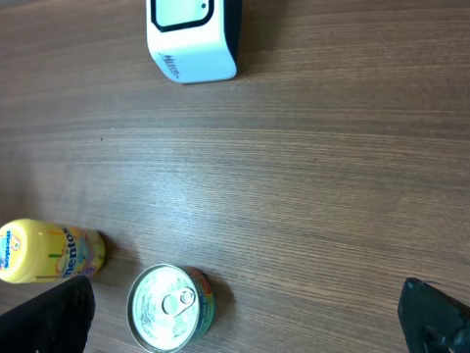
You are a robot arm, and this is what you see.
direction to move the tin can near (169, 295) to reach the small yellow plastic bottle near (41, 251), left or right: left
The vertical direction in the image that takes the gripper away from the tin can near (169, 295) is up.
